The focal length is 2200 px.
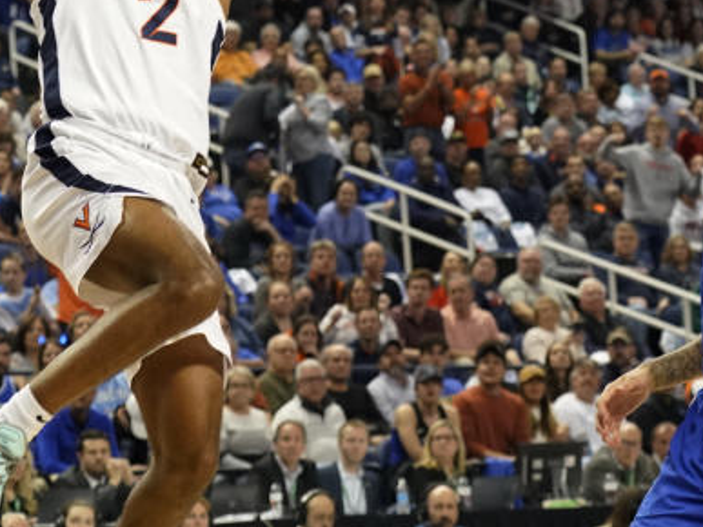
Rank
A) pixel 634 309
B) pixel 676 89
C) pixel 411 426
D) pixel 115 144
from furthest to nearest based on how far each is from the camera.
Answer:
pixel 676 89, pixel 634 309, pixel 411 426, pixel 115 144

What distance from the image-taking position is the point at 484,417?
14.1 metres

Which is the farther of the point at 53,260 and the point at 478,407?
the point at 478,407

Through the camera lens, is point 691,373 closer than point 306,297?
Yes

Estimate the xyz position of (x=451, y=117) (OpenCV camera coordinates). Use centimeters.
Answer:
(92, -134, 2025)

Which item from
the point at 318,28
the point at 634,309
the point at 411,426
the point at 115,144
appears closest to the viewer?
the point at 115,144

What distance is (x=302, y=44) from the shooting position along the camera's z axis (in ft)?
67.9

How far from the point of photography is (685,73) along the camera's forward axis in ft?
77.2

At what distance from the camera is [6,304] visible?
48.3 feet

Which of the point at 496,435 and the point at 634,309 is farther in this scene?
the point at 634,309

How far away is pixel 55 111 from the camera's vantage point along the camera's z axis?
545cm

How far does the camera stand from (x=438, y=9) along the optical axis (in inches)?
960

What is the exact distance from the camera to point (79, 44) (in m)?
5.44

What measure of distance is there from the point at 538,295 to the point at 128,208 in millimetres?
11656

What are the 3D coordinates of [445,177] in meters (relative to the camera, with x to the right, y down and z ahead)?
(0.81, -0.74, 18.97)

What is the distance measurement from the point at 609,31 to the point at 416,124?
18.0 feet

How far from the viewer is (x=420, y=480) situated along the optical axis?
13.1 m

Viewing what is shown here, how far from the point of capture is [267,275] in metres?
15.6

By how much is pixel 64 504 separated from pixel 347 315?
393 centimetres

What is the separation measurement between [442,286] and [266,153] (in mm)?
1881

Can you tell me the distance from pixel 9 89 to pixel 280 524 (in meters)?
6.90

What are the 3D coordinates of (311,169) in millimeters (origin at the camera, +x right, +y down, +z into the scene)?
(-319, -748, 17610)

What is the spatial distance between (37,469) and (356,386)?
2558mm
